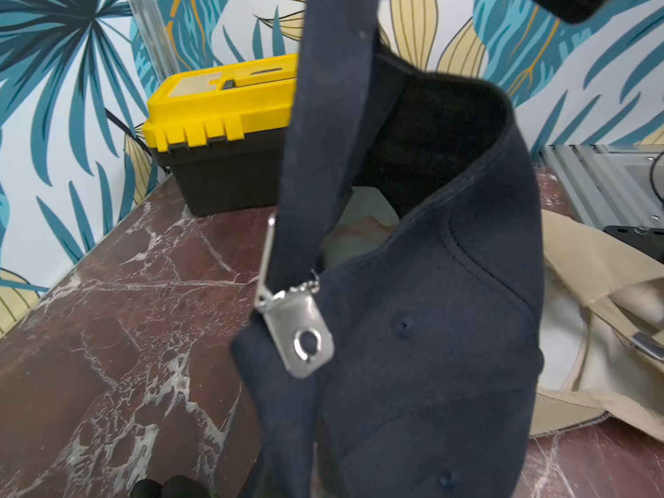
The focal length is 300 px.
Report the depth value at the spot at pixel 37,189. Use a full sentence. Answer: In this image, the depth of the spot at pixel 37,189 is roughly 407 mm.
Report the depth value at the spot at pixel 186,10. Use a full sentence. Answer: In this image, the depth of the spot at pixel 186,10 is roughly 541 mm.
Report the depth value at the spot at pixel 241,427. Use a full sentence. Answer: In this image, the depth of the spot at pixel 241,427 is roughly 277 mm.
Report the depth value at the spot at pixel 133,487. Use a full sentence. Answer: In this image, the depth of the spot at pixel 133,487 is roughly 247 mm.
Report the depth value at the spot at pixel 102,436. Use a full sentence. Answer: In this image, the depth of the spot at pixel 102,436 is roughly 274 mm.
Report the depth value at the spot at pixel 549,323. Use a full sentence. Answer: In this image, the depth of the spot at pixel 549,323 is roughly 333 mm.
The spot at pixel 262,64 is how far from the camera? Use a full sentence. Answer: Judging by eye, the spot at pixel 262,64 is 467 mm from the camera.
